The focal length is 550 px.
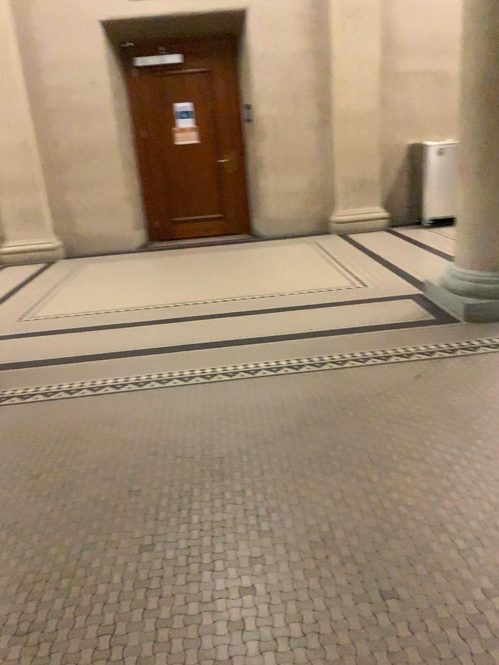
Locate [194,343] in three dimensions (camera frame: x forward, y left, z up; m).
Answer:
(3.61, 0.35, -0.12)

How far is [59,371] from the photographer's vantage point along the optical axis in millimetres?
3338

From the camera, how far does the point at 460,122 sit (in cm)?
345

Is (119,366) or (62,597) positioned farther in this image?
(119,366)

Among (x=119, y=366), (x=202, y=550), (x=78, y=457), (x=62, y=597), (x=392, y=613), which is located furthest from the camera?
(x=119, y=366)

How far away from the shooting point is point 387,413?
2.53 m

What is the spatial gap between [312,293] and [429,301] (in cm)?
92

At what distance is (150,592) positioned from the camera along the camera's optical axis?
162 centimetres

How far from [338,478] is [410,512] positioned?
31 cm

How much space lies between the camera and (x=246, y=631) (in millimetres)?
1473

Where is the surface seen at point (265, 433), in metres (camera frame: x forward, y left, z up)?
(2.44, -0.07, -0.48)

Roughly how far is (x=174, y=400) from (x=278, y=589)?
138 centimetres

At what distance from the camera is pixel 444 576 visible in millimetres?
1582

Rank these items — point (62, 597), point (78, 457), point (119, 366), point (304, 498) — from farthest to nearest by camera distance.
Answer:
point (119, 366)
point (78, 457)
point (304, 498)
point (62, 597)

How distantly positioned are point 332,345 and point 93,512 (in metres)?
1.83

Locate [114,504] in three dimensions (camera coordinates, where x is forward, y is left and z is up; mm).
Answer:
(2039, 494, -659)

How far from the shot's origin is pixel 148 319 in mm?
4160

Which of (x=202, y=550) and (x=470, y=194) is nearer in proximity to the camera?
(x=202, y=550)

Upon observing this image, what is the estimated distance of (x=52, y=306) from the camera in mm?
4668

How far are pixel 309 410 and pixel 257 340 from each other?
1.02 m

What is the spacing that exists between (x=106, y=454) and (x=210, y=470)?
1.62 feet

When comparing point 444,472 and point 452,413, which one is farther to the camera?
point 452,413

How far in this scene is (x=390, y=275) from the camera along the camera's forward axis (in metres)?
4.75
